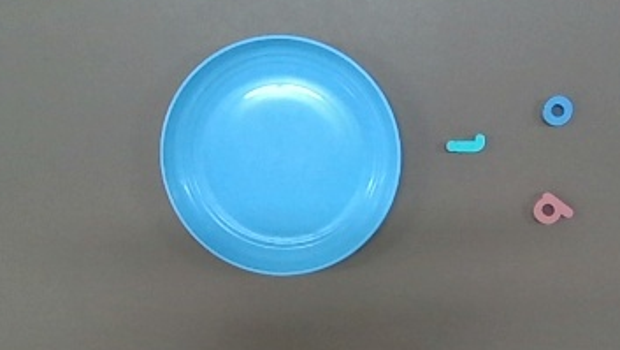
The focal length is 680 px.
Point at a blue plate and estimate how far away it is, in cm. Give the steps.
Pixel: (283, 180)
Edges: (160, 155), (401, 155)
Span in pixels = 401 - 160 = 241 px
Physical span ≈ 19.8 cm
Distance from the camera = focal length · physical span / span in pixels = 680 · 19.8 / 241 = 55.9 cm
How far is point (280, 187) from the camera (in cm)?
58.3
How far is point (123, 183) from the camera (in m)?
0.59
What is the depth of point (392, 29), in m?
0.56
